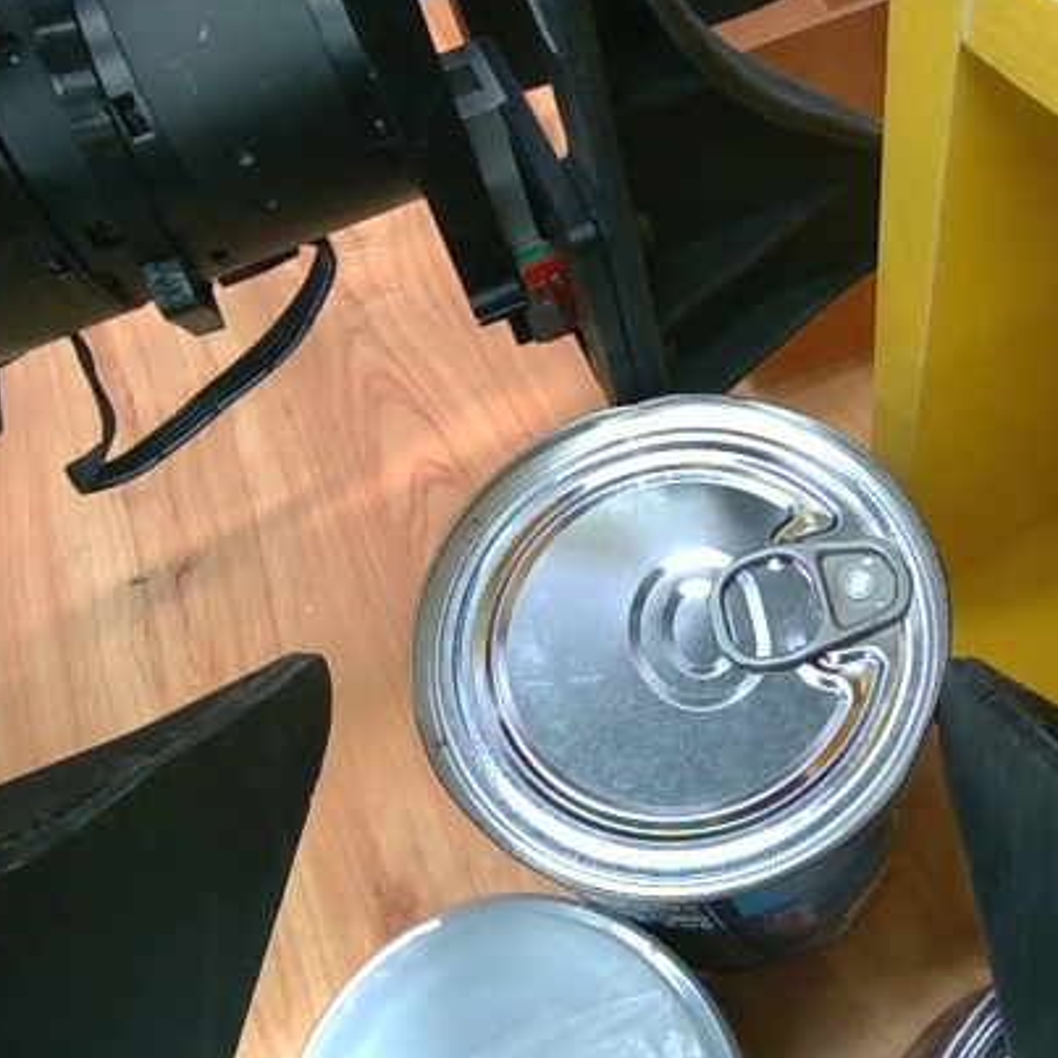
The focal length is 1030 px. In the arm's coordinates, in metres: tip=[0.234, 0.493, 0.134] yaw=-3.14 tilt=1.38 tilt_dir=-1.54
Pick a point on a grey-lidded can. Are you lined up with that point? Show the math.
Grey-lidded can: pixel (683, 647)
Where the gripper would land if lowered vertically: (628, 684)
Offset right in the image ≈ 0.009 m
Offset up in the image ≈ 0.003 m
Image right, in the arm's axes = (cos(yaw), sin(yaw)) = (cos(-3.14), sin(-3.14)) = (-1.000, -0.002)
Image up, in the arm's axes = (-sin(yaw), cos(yaw)) = (0.002, -1.000)
Move = offset right × image right + offset up × image up = 0.009 × (-1.000, -0.002) + 0.003 × (0.002, -1.000) = (-0.009, -0.003) m
Goal = tip + move = (0.234, 0.493) + (-0.009, -0.003) = (0.225, 0.490) m
Length of the move = √((-0.009)² + (-0.003)²) = 0.009 m
Lined up (within 0.02 m)? 0.009 < 0.02, so yes
